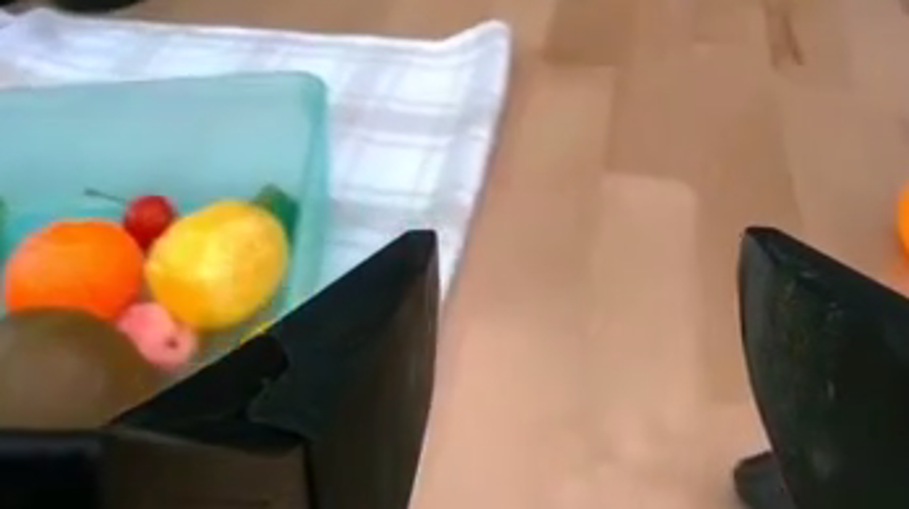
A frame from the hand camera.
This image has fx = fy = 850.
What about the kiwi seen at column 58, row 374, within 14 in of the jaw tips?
Yes
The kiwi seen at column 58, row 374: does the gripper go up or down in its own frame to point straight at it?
Down
